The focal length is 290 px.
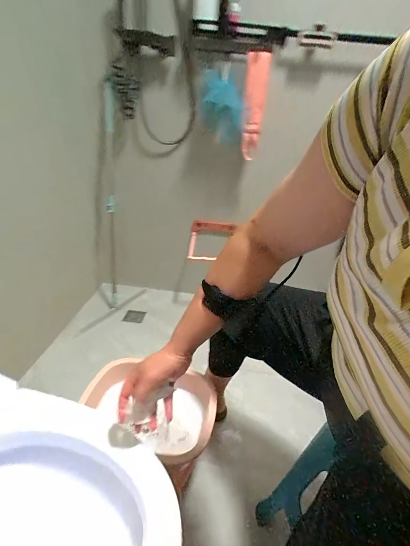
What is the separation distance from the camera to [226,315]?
478mm

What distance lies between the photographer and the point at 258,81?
3.665 ft

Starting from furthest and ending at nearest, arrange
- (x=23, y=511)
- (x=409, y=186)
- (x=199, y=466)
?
(x=199, y=466) > (x=23, y=511) > (x=409, y=186)

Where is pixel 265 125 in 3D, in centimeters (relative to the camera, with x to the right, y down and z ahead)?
(25.4, -62.1, 123.0)

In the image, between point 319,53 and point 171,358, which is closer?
point 171,358

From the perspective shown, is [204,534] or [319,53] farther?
[319,53]

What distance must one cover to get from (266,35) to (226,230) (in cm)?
81.0

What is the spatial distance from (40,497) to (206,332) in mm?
464

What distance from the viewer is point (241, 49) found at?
1104 mm

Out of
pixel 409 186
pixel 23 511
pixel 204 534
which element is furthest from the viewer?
pixel 204 534

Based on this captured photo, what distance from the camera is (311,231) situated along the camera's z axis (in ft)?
1.429

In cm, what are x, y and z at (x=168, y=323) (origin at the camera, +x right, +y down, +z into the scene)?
(-18.2, 25.6, 147.5)

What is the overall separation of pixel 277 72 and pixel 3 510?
1514mm

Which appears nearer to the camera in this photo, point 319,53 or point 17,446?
point 17,446

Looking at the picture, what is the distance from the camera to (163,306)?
1.543 m

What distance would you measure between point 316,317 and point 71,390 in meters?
0.959

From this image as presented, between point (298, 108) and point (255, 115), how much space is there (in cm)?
23.4

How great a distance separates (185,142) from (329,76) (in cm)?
69.9

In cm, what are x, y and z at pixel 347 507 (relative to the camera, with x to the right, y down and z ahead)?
(20.0, 32.9, 41.0)

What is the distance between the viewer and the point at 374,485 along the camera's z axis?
1.351ft

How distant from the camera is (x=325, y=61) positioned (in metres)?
1.224

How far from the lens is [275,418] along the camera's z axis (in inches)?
39.67

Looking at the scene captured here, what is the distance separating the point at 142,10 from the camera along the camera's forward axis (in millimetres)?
930
